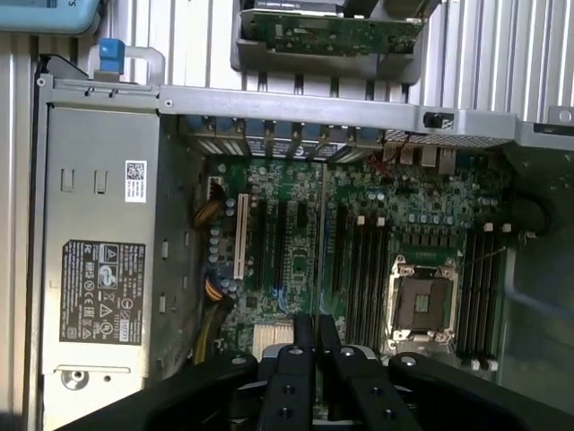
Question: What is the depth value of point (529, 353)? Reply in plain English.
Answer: Roughly 34.9cm.

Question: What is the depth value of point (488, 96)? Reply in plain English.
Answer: Roughly 39.6cm.

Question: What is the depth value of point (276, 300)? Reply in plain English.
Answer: Roughly 37.0cm.

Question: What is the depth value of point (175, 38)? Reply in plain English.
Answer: Roughly 37.4cm.

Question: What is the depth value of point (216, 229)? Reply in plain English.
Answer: Roughly 36.0cm.

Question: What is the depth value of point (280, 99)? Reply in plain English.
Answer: Roughly 21.3cm.

